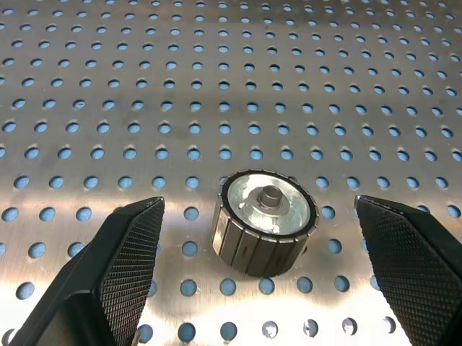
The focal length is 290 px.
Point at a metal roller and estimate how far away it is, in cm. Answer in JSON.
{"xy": [265, 218], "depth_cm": 11.1}
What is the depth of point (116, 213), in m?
0.080
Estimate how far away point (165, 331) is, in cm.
11.4
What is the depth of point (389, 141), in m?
0.174
